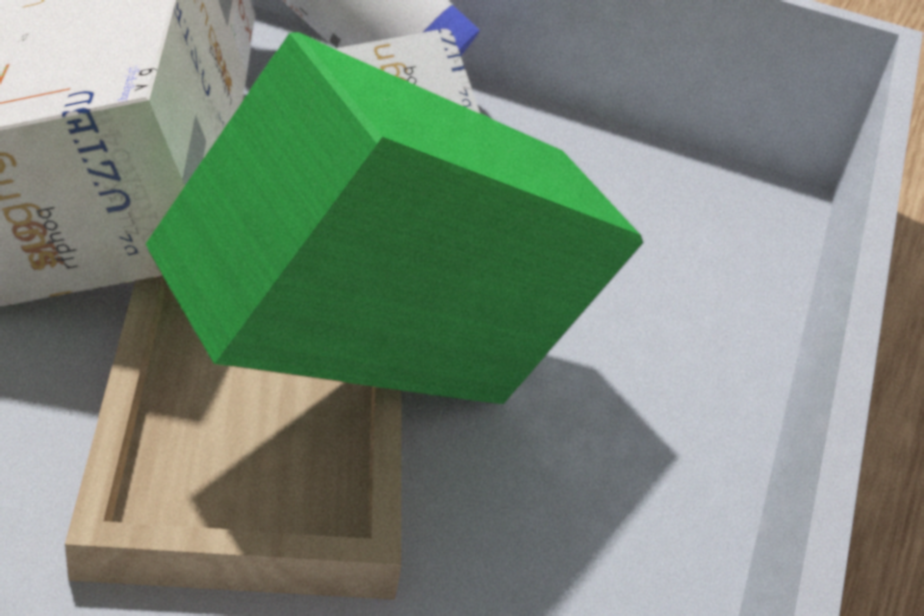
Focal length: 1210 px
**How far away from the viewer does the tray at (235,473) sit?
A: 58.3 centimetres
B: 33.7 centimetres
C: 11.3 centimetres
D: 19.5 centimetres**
B

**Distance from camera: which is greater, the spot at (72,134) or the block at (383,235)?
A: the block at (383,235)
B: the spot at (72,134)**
B

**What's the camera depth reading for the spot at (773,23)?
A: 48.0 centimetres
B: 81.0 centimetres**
A

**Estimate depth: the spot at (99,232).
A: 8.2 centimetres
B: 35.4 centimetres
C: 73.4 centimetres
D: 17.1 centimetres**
B

